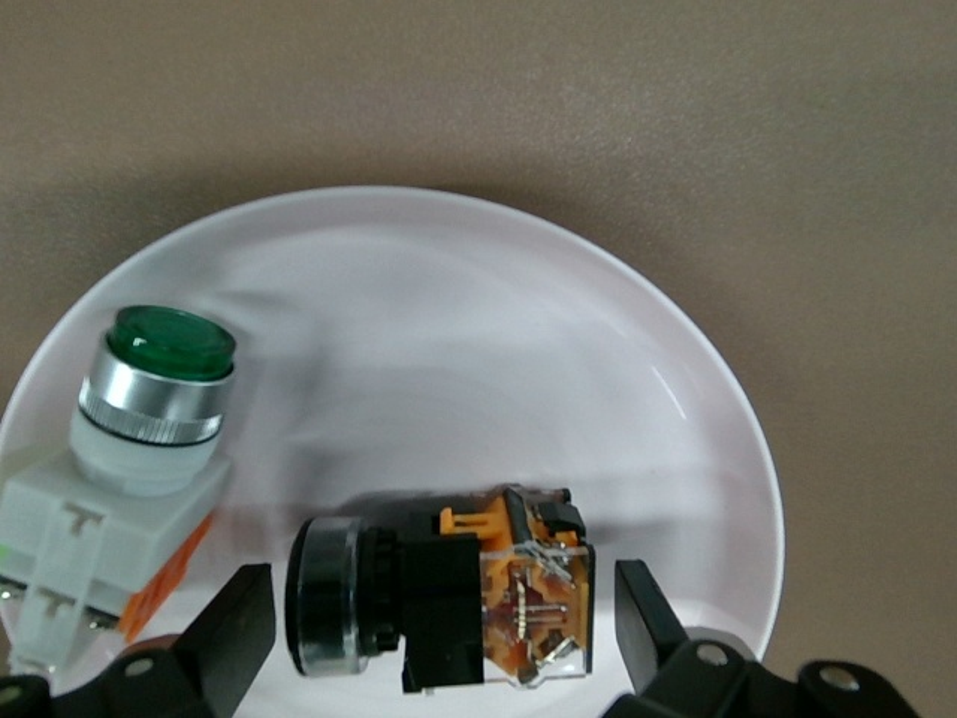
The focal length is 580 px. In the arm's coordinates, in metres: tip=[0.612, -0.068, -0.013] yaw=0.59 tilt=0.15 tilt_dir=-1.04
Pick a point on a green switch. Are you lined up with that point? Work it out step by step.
Green switch: pixel (126, 448)
Going straight down, the gripper lands at: (443, 572)
Error right in the image ≈ -0.058 m
Error up in the image ≈ 0.056 m
Image right, in the arm's axes = (cos(yaw), sin(yaw)) = (cos(0.59), sin(0.59)) = (0.831, 0.556)
Image up, in the arm's axes = (-sin(yaw), cos(yaw)) = (-0.556, 0.831)
Move = error right * image right + error up * image up = -0.058 * (0.831, 0.556) + 0.056 * (-0.556, 0.831) = (-0.079, 0.014) m
Target = tip + move = (0.612, -0.068) + (-0.079, 0.014) = (0.533, -0.054) m
Distance to move = sqrt((-0.079)^2 + 0.014^2) = 0.080 m
Lined up (within 0.02 m)? 0.080 >= 0.02, so no
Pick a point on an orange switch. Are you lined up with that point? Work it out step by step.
Orange switch: pixel (443, 599)
Going straight down, the gripper lands at: (443, 572)
Error right in the image ≈ 0.003 m
Error up in the image ≈ 0.019 m, after correcting for the viewing angle (in raw pixels, the point is below the landing spot)
Image right, in the arm's axes = (cos(yaw), sin(yaw)) = (cos(0.59), sin(0.59)) = (0.831, 0.556)
Image up, in the arm's axes = (-sin(yaw), cos(yaw)) = (-0.556, 0.831)
Move = error right * image right + error up * image up = 0.003 * (0.831, 0.556) + 0.019 * (-0.556, 0.831) = (-0.008, 0.017) m
Target = tip + move = (0.612, -0.068) + (-0.008, 0.017) = (0.604, -0.051) m
Distance to move = sqrt((-0.008)^2 + 0.017^2) = 0.019 m
Lined up (within 0.02 m)? 0.019 < 0.02, so yes
